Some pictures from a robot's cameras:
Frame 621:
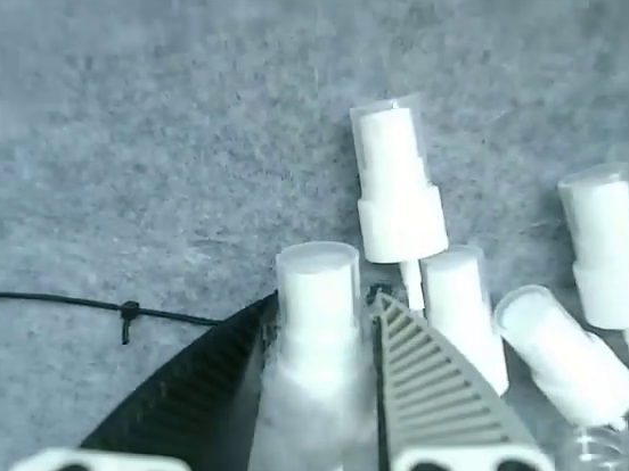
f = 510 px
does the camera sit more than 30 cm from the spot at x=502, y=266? No
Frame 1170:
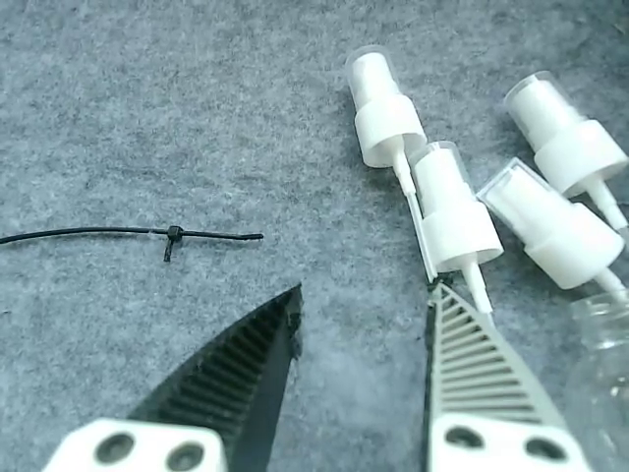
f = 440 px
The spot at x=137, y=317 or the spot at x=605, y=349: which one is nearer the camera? spot at x=605, y=349
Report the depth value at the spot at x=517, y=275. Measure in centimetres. 15.3
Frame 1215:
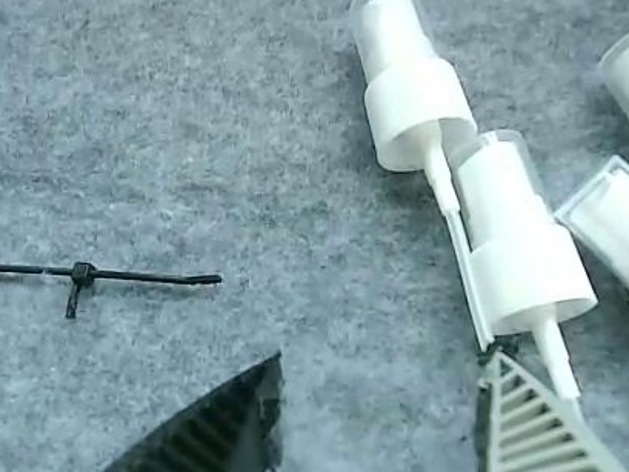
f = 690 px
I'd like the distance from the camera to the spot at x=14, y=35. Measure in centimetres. 20.0
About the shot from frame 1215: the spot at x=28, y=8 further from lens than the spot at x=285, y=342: Yes
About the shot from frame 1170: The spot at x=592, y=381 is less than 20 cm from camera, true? Yes
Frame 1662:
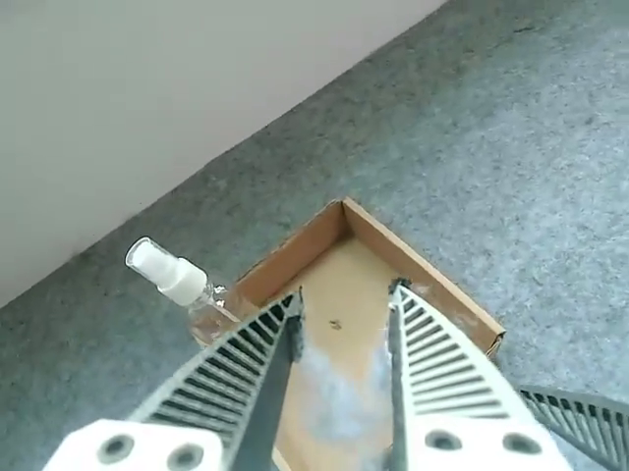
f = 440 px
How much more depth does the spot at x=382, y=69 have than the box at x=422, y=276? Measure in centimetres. 16.2
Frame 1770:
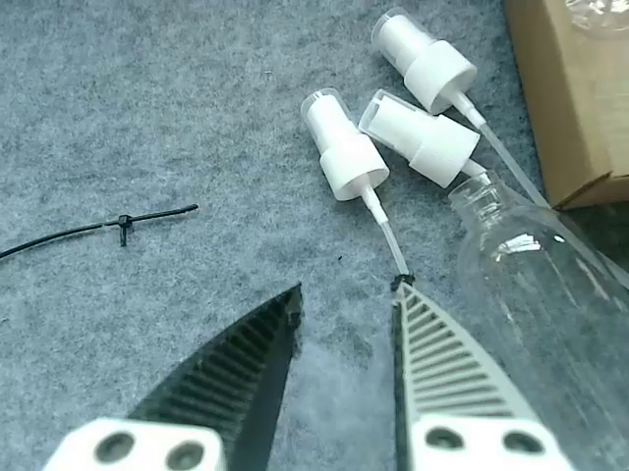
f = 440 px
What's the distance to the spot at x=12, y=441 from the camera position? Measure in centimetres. 19.5
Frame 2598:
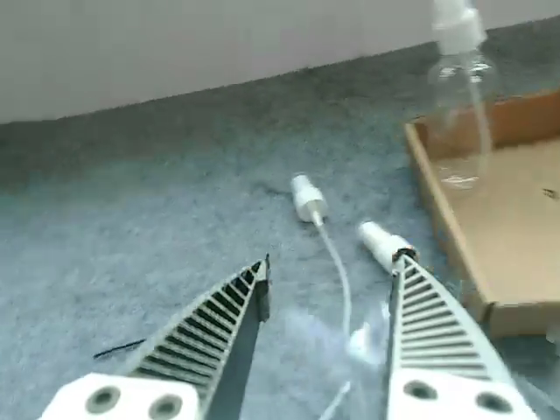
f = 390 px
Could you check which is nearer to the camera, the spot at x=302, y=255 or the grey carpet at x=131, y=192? spot at x=302, y=255
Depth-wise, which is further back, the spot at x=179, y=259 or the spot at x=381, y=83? spot at x=381, y=83
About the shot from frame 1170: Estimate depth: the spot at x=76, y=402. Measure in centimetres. 16.2
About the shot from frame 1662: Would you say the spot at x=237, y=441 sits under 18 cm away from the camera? Yes
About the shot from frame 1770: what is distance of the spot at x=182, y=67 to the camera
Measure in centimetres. 20.9
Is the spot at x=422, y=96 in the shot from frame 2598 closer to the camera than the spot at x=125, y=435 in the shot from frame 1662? No
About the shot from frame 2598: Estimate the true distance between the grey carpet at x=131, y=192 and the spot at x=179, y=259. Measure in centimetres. 11.2
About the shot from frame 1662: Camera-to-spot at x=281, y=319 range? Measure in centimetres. 12.8
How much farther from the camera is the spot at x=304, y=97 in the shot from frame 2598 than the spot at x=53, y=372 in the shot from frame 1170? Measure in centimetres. 25.7
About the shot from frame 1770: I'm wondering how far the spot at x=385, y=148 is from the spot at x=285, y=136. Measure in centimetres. 4.4
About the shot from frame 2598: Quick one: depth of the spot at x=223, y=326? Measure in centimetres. 10.2
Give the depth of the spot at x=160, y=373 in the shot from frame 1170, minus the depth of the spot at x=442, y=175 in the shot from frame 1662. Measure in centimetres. -22.5
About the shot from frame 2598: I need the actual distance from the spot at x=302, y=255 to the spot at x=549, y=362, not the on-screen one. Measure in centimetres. 15.9
